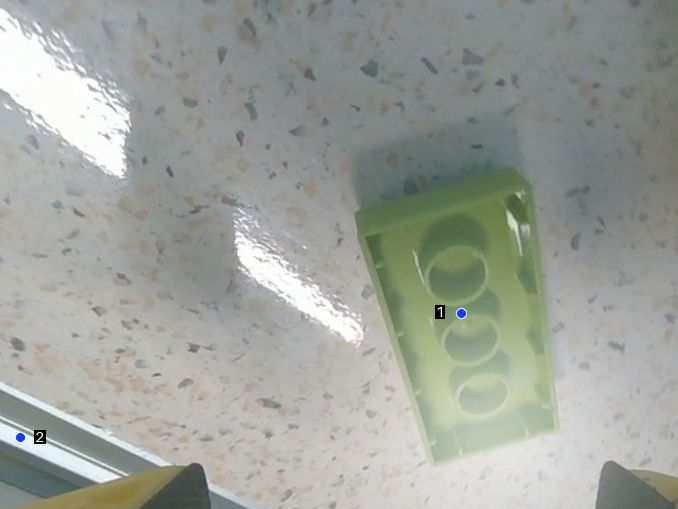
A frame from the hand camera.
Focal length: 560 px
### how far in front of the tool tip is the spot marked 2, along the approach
Still 35 millimetres.

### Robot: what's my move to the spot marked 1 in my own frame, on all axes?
Shift 11 millimetres right, 17 millimetres up and 31 millimetres forward.

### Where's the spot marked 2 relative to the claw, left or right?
Looks like left.

